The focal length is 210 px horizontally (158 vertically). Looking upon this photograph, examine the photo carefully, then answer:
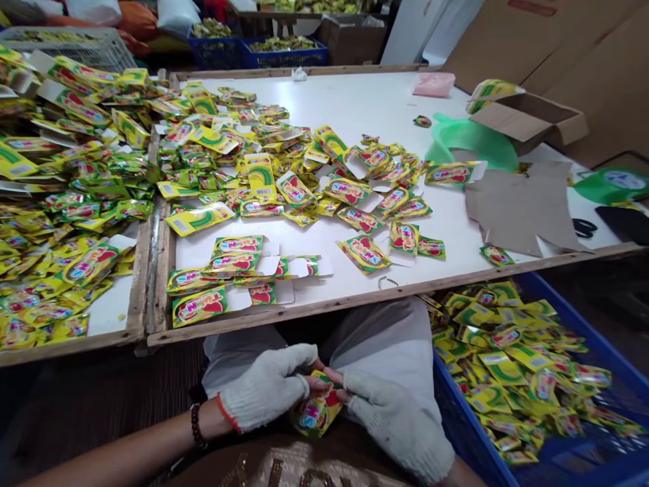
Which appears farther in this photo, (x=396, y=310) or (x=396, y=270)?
(x=396, y=310)

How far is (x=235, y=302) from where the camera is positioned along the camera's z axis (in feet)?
1.060

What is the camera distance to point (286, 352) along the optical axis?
0.872ft

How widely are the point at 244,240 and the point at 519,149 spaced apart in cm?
77.1

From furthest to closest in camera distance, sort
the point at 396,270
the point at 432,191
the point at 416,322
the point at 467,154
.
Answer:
the point at 467,154 > the point at 432,191 > the point at 416,322 > the point at 396,270

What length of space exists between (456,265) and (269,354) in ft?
1.352

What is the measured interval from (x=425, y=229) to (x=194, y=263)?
1.635 feet

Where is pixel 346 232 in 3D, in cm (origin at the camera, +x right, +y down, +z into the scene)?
(4.5, -3.0, 46.1)

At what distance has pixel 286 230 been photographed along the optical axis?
1.472 ft

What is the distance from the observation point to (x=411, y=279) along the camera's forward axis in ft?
1.402

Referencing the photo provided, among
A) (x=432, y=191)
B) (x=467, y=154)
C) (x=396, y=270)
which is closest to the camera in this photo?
(x=396, y=270)

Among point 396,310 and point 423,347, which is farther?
point 396,310

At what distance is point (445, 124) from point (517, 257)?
0.469 metres

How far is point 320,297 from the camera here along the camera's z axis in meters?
0.377

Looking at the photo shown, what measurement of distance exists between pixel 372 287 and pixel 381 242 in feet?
0.412

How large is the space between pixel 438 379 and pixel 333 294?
1.583 ft

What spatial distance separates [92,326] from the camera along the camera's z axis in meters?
0.291

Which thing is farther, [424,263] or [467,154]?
[467,154]

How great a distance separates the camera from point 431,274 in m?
0.443

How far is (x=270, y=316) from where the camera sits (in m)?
0.320

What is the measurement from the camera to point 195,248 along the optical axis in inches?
15.67

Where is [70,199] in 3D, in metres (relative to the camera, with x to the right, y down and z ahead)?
(-0.483, -0.112, 0.346)

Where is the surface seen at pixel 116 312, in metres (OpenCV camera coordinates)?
(-0.337, 0.148, 0.306)
